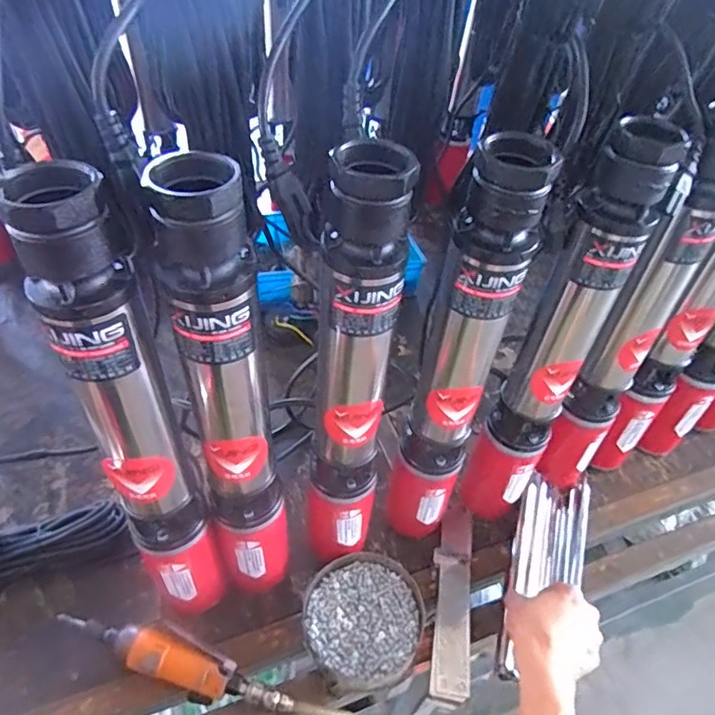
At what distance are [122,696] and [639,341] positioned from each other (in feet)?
2.226

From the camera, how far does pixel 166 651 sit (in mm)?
582

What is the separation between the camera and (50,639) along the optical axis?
24.37 inches

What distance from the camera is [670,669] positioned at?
146.5 cm

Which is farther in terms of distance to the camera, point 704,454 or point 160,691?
point 704,454

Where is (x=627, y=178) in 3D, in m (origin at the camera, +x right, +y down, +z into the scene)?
(0.207, -0.137, 0.417)

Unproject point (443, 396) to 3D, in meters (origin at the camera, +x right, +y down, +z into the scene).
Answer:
(0.082, 0.037, 0.515)

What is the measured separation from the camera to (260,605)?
25.63 inches

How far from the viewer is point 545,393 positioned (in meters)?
0.576

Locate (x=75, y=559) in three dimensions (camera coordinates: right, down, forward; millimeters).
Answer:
(-347, 248, 668)

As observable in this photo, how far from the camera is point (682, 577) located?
1.427 metres

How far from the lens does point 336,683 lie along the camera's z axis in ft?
1.951

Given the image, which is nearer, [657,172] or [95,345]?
[95,345]

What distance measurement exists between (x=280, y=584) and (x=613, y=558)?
17.65 inches

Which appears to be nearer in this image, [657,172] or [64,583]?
[657,172]

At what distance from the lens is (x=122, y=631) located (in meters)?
0.593

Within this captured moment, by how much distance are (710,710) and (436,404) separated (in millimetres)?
1490

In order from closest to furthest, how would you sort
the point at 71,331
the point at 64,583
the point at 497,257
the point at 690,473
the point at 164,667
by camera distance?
the point at 71,331 < the point at 497,257 < the point at 164,667 < the point at 64,583 < the point at 690,473

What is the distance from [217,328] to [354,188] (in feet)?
0.415

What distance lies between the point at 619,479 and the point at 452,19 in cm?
68.4

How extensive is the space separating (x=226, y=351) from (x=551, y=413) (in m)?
0.391

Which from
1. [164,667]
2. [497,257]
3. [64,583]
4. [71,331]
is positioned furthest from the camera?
[64,583]

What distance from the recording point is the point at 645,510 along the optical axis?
79.5 cm
